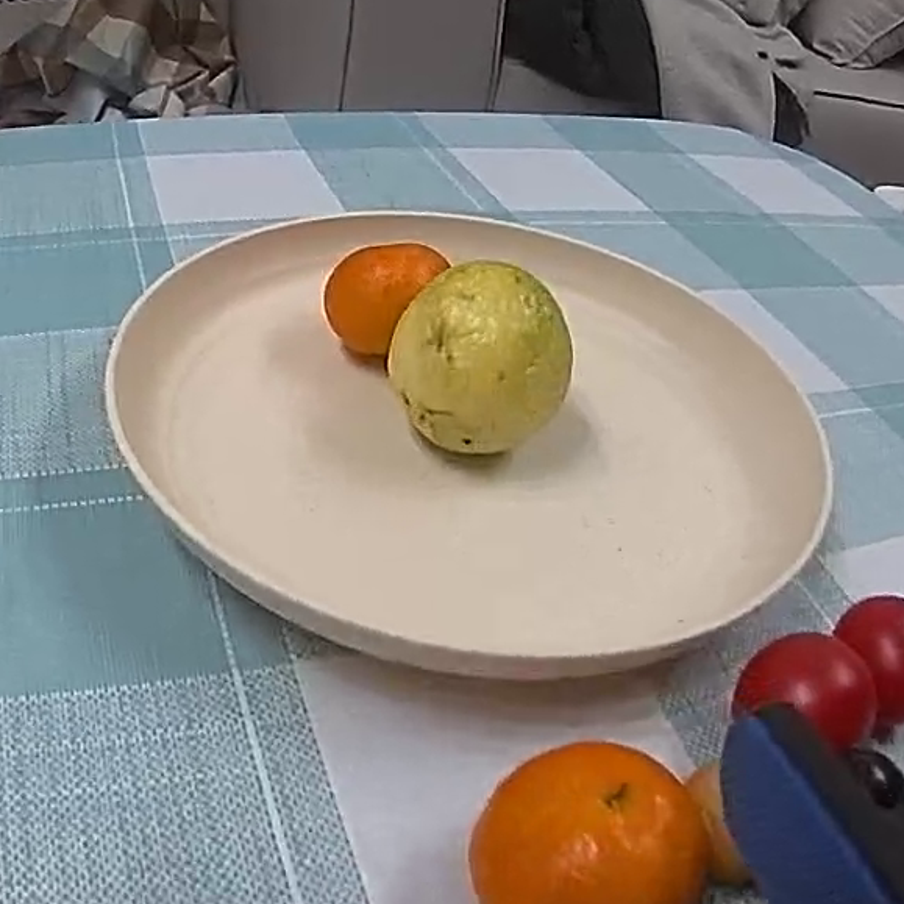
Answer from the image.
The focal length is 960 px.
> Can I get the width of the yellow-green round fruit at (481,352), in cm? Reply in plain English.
Maybe 4.8 cm.
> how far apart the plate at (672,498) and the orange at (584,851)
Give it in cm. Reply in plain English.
13.6 cm
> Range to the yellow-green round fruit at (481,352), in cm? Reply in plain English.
I'd estimate 24.1 cm.
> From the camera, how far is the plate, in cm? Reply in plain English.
The plate sits about 25.3 cm away.
